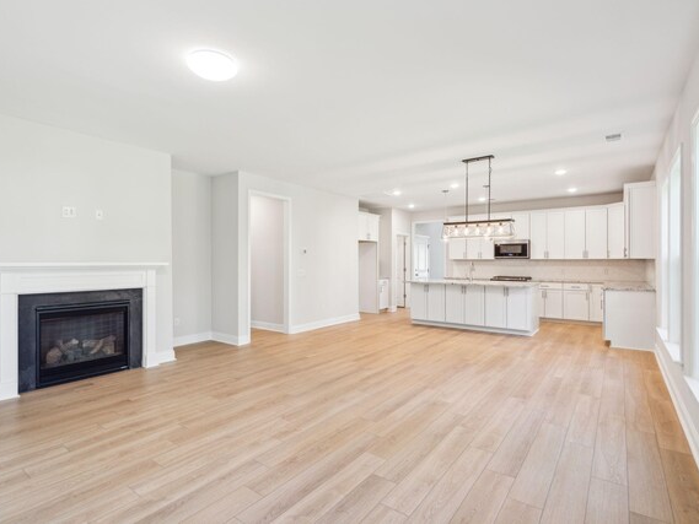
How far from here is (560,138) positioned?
4.47 m

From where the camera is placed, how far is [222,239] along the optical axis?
19.8 feet

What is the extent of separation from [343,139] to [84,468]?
3.83 metres

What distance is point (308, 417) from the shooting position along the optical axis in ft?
10.4

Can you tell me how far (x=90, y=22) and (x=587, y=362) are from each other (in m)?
6.09

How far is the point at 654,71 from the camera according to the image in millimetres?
2958

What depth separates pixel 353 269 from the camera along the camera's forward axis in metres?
8.42

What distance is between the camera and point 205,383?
158 inches

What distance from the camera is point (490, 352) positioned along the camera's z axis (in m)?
5.46

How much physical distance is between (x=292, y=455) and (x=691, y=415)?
288 centimetres

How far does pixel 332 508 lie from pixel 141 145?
4.48m

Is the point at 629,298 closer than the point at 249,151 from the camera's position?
No

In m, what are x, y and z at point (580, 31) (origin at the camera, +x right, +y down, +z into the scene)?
(1.44, -1.45, 2.42)

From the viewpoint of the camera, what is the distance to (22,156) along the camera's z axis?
12.0 feet

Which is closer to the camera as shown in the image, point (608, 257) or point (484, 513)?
point (484, 513)

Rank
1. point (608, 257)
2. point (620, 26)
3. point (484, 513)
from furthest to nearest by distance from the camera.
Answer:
point (608, 257) > point (620, 26) > point (484, 513)

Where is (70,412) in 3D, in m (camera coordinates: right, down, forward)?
(-2.44, 1.32, 3.20)

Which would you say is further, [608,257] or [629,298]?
[608,257]

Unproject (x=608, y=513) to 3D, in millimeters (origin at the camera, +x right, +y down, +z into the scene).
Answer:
(1354, 1319, 2027)

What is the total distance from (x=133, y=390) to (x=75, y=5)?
131 inches

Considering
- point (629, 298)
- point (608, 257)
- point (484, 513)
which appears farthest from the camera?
point (608, 257)

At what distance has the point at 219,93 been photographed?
318 centimetres

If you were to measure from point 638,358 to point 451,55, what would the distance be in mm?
4933
